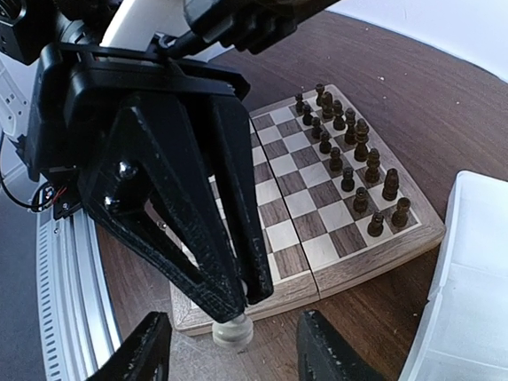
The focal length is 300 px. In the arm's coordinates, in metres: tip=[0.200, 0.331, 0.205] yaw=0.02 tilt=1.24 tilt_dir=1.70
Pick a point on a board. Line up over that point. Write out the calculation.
Board: at (324, 252)
Where the gripper would land: (233, 326)
Error right in the picture ≈ 0.040 m
Error up in the picture ≈ 0.109 m
Picture right, in the arm's axes = (cos(yaw), sin(yaw)) = (cos(0.02), sin(0.02)) = (1.000, 0.020)
Picture up, in the arm's axes = (-sin(yaw), cos(yaw)) = (-0.020, 1.000)
Move = error right · picture right + error up · picture up = 0.040 · (1.000, 0.020) + 0.109 · (-0.020, 1.000) = (0.038, 0.110) m
Target = tip + move = (0.200, 0.331) + (0.038, 0.110) = (0.238, 0.441) m
Distance to move = √(0.038² + 0.110²) = 0.116 m
Lined up already (within 0.02 m)? 0.116 ≥ 0.02, so no
